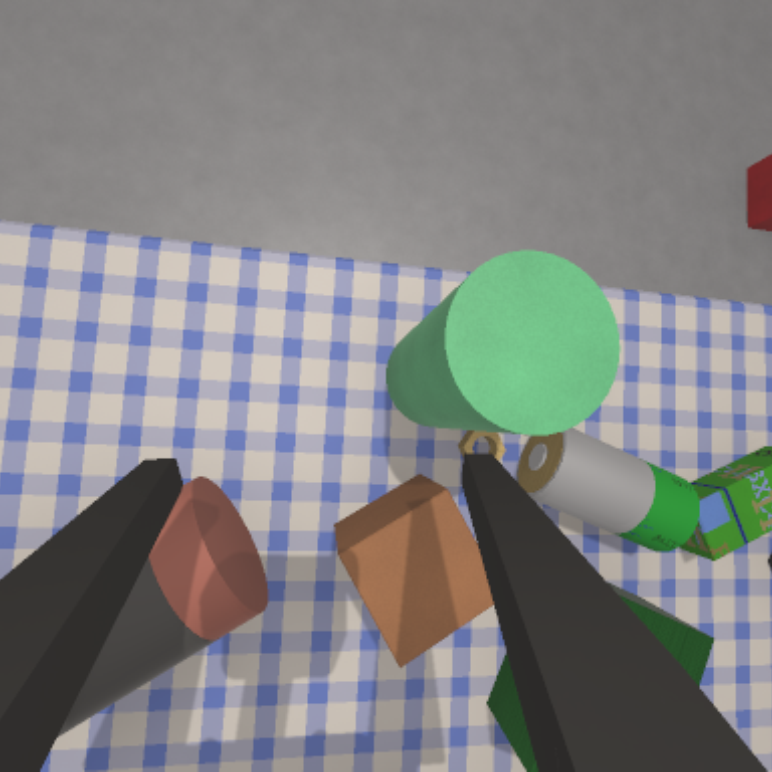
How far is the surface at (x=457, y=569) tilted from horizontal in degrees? 0
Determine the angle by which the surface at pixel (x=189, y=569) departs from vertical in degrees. 84
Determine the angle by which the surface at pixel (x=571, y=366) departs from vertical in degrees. 90
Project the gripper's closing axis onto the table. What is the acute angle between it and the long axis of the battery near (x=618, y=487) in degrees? 24
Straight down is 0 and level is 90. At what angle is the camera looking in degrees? 10
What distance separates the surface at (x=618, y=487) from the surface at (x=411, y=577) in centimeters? 8.5
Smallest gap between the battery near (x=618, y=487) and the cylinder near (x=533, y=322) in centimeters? 2.6
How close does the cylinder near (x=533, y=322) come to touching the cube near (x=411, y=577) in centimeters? 2.0
